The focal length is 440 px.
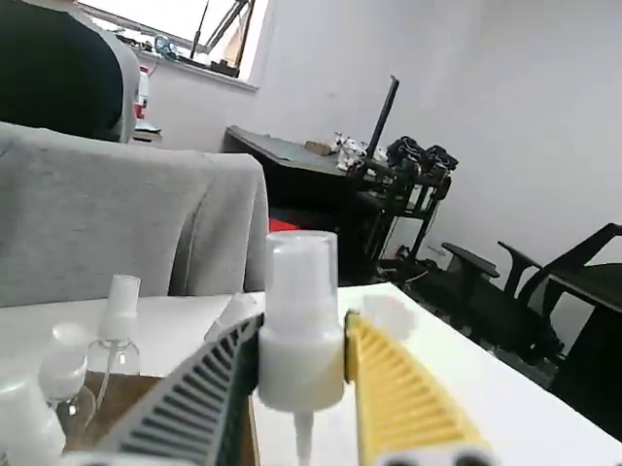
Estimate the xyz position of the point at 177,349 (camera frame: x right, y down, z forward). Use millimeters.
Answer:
(-145, 125, 472)

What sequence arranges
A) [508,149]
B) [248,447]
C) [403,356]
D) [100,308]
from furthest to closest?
1. [508,149]
2. [100,308]
3. [248,447]
4. [403,356]

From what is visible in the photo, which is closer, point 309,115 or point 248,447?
point 248,447

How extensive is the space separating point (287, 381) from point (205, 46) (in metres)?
2.196

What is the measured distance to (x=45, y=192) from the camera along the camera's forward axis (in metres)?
0.421

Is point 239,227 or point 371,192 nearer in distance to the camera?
point 239,227

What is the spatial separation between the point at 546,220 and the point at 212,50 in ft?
5.996

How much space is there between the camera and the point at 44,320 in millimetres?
460

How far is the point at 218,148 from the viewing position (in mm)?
2183

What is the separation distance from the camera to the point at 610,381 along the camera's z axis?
4.282ft

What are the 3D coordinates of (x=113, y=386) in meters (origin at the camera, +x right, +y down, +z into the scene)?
(-0.144, 0.112, 0.320)

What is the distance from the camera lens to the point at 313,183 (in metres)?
2.165

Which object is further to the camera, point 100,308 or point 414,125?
point 414,125

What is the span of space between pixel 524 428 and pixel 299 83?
205.9 cm

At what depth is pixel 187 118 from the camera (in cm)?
204.6

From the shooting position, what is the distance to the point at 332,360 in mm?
111

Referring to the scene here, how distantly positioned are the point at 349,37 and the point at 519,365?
1.776 m

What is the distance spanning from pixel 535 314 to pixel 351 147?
3.425 ft

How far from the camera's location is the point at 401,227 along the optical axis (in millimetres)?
2816

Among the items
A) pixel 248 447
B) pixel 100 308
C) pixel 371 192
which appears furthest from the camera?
pixel 371 192

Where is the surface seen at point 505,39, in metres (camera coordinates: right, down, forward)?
(1.066, -1.069, 2.425)

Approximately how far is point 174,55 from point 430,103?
1595 mm

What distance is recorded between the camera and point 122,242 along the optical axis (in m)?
0.496
